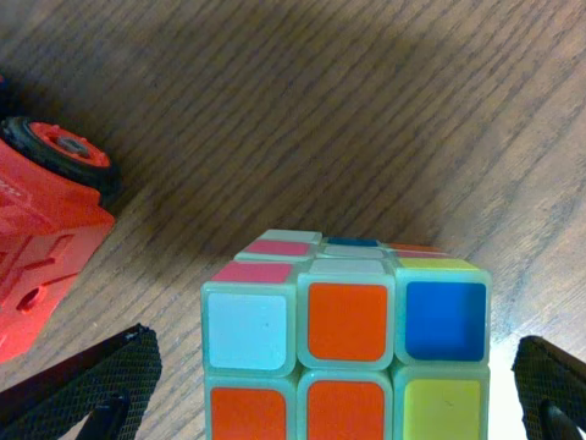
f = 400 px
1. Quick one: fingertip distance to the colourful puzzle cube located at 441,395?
1.1 inches.
